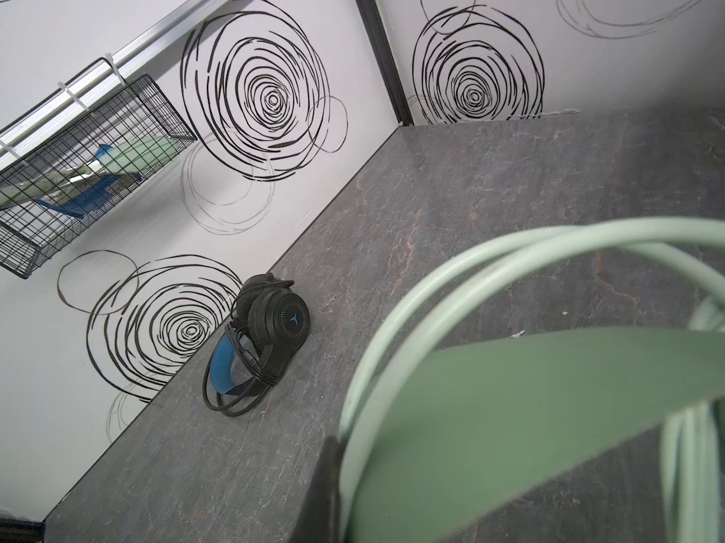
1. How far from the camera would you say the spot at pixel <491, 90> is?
Roughly 68.5 centimeters from the viewpoint.
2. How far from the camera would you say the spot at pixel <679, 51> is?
Roughly 47.0 centimeters from the viewpoint.
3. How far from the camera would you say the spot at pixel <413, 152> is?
Roughly 73.0 centimeters from the viewpoint.
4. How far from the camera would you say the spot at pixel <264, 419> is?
Roughly 45.2 centimeters from the viewpoint.
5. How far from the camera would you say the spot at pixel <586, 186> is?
Roughly 45.5 centimeters from the viewpoint.
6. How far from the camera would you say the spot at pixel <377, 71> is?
Roughly 79.8 centimeters from the viewpoint.
